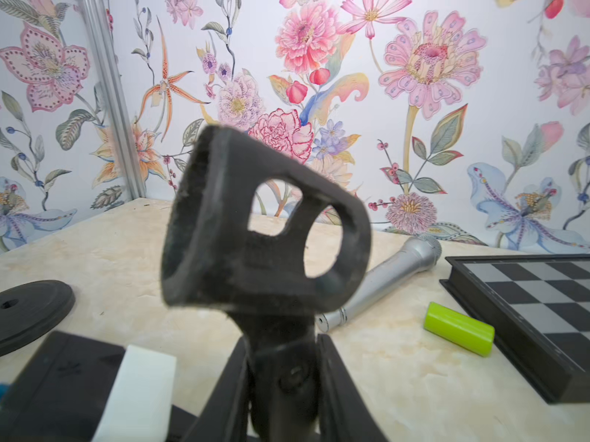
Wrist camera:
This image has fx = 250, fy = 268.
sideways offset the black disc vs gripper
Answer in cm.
Left: 31.4 cm
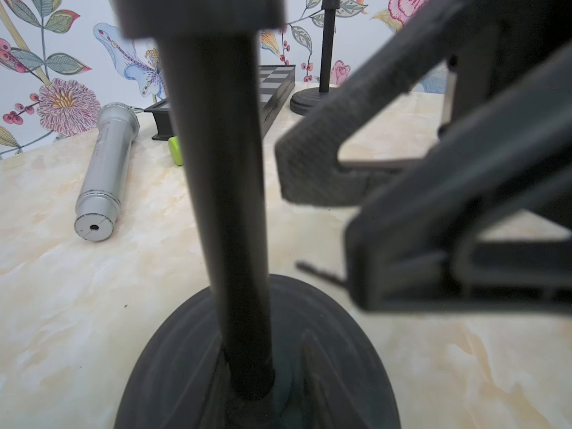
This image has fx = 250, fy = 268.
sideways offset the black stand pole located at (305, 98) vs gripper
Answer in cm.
Right: 6.7 cm
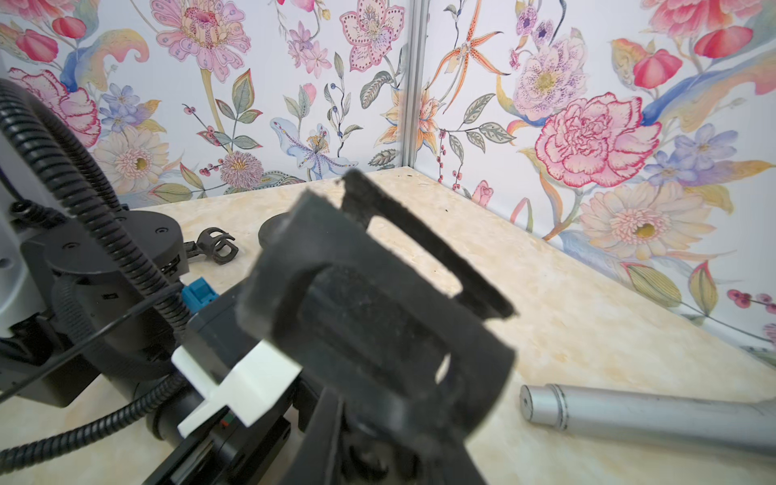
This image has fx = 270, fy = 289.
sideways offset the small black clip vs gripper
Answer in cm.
Left: 24.5 cm
